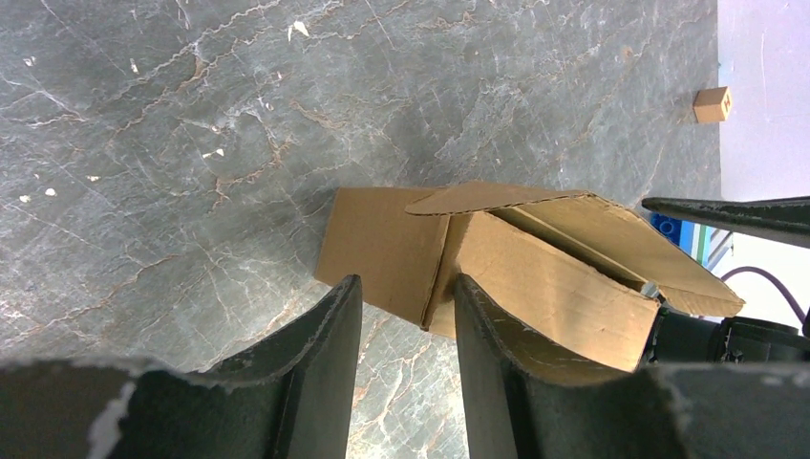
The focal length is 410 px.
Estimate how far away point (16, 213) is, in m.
0.143
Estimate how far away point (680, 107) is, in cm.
48.6
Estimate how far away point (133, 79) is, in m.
0.160
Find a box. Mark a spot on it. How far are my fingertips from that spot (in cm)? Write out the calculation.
Where the fingertips would meet: pixel (406, 282), depth ≈ 14.9 cm
Box: pixel (713, 100), depth ≈ 49.7 cm
Ahead = object depth - fingertip depth = 49.7 - 14.9 = 34.8 cm
Right of the fingertips ≈ 36.8 cm
Down from the fingertips ≈ -17.6 cm
Straight-line distance = √(ahead² + right² + down²) = √(34.8² + 36.8² + (-17.6)²) = 53.6 cm
